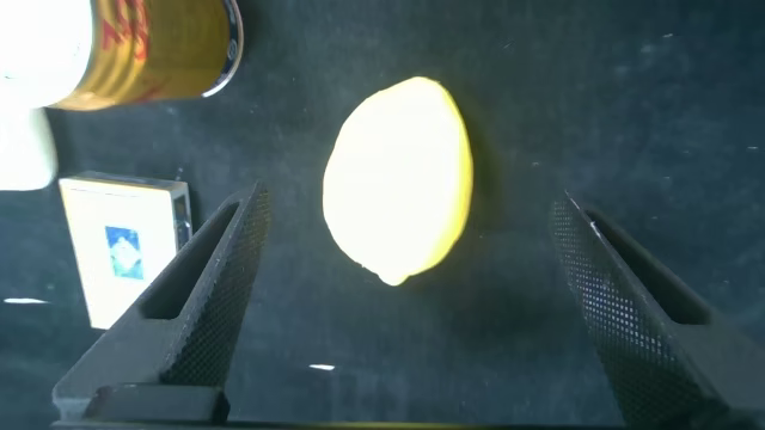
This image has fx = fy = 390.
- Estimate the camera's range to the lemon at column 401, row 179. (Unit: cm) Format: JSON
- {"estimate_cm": 15.5}
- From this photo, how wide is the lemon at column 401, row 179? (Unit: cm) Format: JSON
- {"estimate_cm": 6.5}
